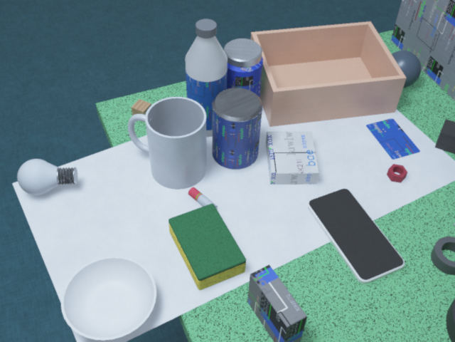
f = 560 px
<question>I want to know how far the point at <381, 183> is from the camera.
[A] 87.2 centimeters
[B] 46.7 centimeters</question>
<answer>[A]</answer>
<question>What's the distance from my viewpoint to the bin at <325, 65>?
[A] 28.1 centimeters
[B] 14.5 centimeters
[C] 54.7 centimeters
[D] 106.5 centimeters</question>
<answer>[D]</answer>
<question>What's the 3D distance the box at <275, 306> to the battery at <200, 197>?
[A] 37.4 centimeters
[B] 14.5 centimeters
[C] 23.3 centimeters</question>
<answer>[C]</answer>
